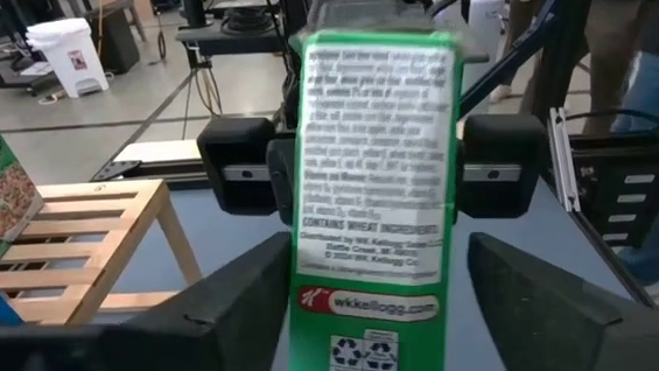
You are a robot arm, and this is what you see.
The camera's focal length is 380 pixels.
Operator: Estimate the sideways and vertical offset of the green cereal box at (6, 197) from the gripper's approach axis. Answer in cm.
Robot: Left 27.1 cm, down 5.3 cm.
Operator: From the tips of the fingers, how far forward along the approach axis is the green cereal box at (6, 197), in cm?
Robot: 16.6 cm.
